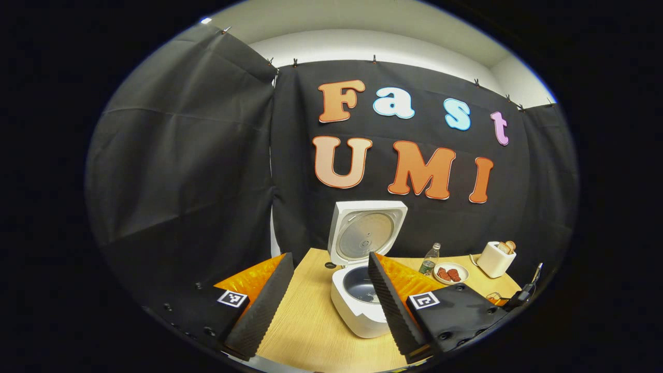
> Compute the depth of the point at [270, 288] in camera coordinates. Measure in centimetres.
8.5cm
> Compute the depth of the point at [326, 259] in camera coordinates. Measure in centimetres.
76.9cm
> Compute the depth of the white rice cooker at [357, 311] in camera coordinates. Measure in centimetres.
28.9cm
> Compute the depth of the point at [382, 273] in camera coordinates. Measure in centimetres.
10.5cm
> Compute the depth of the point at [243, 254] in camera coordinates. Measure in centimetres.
71.4cm
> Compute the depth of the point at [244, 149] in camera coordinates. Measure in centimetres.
73.2cm
